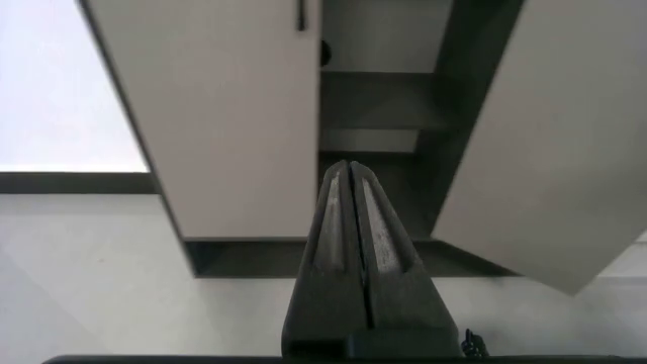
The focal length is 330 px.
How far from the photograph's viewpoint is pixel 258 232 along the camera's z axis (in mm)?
469

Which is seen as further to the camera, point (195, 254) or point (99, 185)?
point (99, 185)

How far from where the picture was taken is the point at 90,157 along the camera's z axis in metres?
0.63

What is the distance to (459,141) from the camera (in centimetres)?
41.0

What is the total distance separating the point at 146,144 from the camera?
0.36 metres

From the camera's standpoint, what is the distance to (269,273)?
1.813 ft

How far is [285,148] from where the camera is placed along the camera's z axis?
0.37 meters

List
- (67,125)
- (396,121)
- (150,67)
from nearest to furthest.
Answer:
(150,67)
(396,121)
(67,125)

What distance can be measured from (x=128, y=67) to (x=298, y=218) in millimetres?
264

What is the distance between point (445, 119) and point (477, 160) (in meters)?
0.07

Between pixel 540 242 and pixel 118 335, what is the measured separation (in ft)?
1.94

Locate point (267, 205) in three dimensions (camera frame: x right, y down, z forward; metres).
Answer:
(-0.076, 0.025, 0.435)

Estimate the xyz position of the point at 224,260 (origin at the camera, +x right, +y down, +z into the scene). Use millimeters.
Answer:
(-170, 125, 558)

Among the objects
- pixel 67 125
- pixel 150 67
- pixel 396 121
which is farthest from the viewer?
pixel 67 125

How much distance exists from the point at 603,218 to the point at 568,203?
3.6cm

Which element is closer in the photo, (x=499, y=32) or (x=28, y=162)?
(x=499, y=32)

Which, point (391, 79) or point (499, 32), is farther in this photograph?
point (391, 79)

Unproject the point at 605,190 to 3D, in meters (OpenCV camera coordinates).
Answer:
(0.289, 0.004, 0.339)

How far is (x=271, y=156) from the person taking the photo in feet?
1.25

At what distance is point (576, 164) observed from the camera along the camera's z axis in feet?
1.11

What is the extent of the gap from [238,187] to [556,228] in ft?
1.27

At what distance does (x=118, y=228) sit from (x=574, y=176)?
0.71 metres

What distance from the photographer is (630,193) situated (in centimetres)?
32.9
